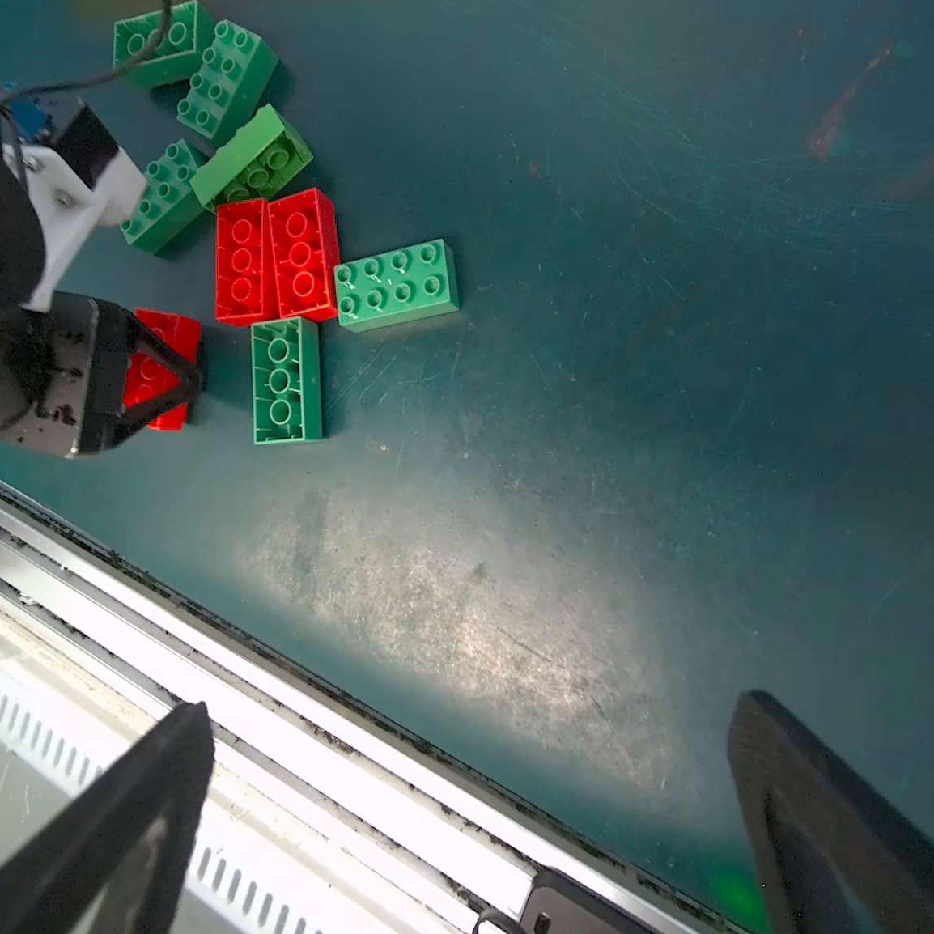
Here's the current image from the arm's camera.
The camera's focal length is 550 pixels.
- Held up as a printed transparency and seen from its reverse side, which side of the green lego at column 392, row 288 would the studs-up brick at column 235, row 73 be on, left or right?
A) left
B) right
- B)
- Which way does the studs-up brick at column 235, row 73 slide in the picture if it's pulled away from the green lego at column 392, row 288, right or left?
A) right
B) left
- B)
